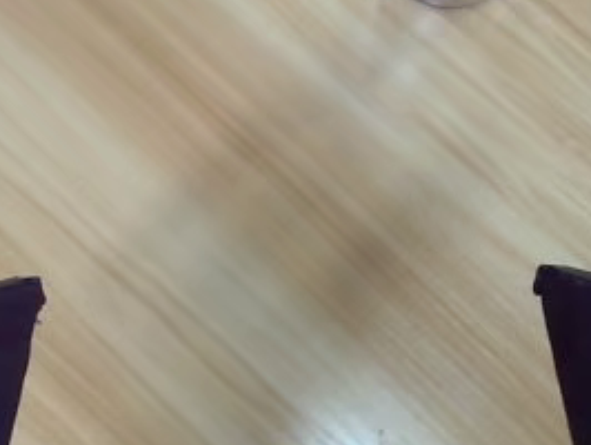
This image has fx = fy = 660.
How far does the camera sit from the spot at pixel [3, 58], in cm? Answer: It's roughly 32.0 centimeters from the lens.
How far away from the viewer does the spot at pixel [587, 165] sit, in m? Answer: It's 0.315 meters away.
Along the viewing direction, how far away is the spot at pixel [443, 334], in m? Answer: The camera is 0.295 meters from the spot at pixel [443, 334].
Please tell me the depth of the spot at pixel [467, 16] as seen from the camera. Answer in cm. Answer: 33.0 centimeters or so.
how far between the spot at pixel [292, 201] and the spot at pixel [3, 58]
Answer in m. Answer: roughly 0.151 meters
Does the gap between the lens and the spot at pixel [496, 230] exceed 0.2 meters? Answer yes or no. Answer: yes
